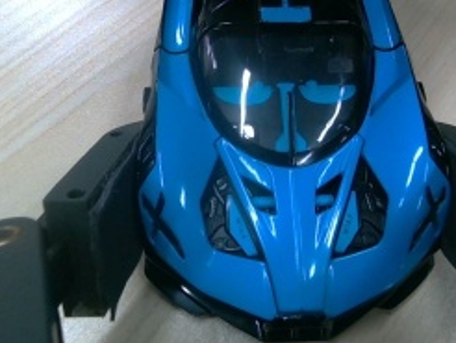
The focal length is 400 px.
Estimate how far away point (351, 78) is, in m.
0.083
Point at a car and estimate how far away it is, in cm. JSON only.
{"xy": [293, 186], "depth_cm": 7.4}
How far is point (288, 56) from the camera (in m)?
0.083
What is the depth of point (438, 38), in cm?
13.5
